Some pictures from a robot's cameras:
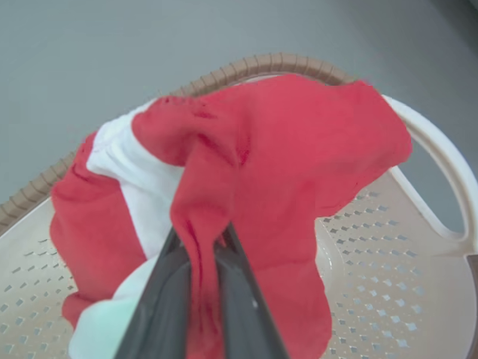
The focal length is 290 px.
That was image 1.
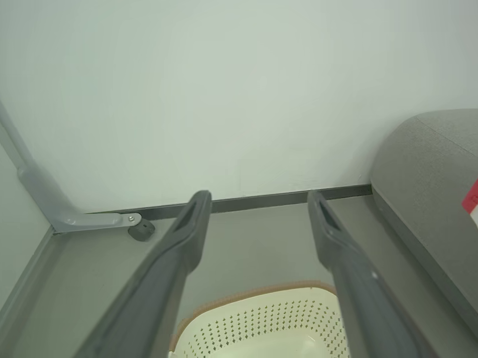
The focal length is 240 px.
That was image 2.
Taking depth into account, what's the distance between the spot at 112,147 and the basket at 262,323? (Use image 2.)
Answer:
Roughly 52.1 cm.
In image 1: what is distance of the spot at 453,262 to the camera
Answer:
20.1 cm, roughly.
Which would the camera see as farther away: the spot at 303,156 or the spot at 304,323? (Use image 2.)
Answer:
I'd go with the spot at 303,156.
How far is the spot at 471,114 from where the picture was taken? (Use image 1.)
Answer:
40.5 cm, roughly.
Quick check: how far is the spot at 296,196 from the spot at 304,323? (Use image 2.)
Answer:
They're about 39.3 cm apart.
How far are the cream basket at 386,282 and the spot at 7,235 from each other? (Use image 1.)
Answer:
Around 28.0 cm, point to point.
